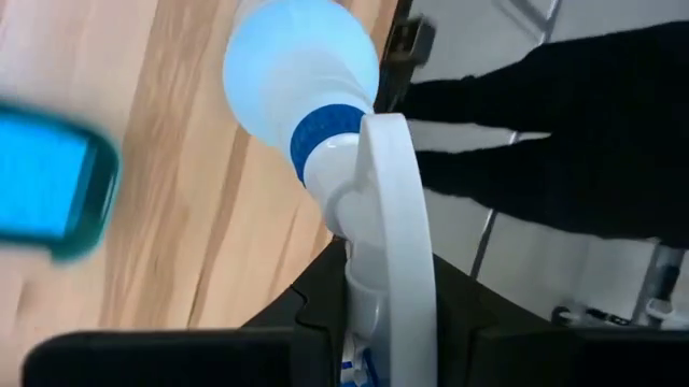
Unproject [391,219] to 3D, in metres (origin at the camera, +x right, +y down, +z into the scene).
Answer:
(0.009, 0.005, 0.069)

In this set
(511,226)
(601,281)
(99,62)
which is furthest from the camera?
(601,281)

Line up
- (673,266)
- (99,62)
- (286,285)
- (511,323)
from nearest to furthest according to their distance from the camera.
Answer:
1. (511,323)
2. (99,62)
3. (286,285)
4. (673,266)

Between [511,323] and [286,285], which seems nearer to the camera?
[511,323]

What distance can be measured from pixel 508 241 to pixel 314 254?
1.979 metres

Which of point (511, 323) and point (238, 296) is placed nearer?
point (511, 323)

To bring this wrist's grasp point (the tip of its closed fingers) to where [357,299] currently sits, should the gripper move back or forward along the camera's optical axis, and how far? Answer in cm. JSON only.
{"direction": "back", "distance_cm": 3.1}

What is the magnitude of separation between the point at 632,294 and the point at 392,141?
11.215 feet

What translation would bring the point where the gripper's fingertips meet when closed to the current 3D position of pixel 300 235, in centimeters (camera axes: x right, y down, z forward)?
(-6.3, 2.6, 29.6)

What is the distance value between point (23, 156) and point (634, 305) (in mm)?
3461

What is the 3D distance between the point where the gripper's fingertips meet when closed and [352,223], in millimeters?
27

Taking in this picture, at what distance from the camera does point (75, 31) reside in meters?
0.268

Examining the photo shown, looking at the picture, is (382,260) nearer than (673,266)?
Yes

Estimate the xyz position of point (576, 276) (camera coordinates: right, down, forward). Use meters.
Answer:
(1.764, 0.616, 2.653)

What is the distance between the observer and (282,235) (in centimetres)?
39.3

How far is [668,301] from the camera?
2.410m

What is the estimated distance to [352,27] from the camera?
0.179 meters

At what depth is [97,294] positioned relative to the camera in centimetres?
30.9

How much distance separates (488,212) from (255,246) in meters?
1.829

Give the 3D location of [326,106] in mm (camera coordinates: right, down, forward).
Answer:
(-7, -31, 119)

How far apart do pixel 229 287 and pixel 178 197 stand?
112mm

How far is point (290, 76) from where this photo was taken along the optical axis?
15.1 cm

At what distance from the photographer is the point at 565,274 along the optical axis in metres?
2.563

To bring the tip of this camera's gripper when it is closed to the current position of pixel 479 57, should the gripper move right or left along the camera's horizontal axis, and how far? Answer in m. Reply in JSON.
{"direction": "right", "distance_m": 0.629}

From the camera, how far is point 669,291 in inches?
95.45

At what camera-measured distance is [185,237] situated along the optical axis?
1.112 ft

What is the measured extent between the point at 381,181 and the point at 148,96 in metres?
0.303
